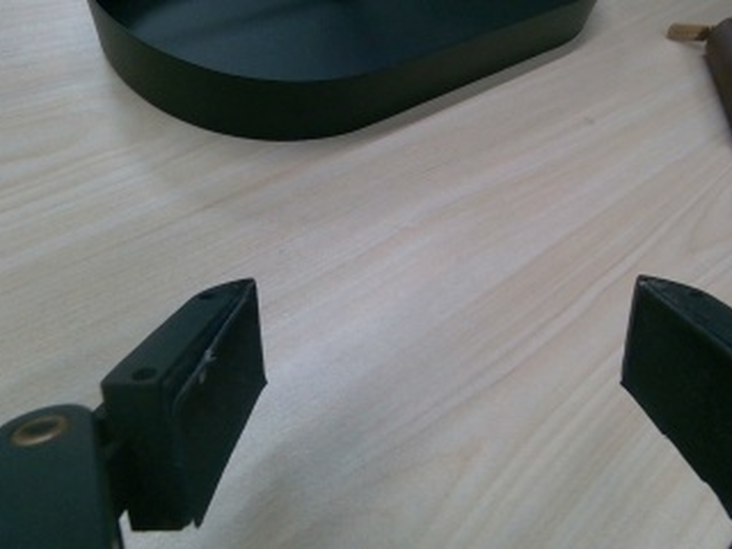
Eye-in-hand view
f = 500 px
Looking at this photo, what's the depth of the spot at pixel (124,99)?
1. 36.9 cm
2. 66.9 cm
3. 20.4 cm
3
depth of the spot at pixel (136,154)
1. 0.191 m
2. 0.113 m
1
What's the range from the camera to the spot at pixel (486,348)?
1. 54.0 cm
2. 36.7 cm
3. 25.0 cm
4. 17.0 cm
4
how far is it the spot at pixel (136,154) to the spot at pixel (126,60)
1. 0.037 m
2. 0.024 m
1
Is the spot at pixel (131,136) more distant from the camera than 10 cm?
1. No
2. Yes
2
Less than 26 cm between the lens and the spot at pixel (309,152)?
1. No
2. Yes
2
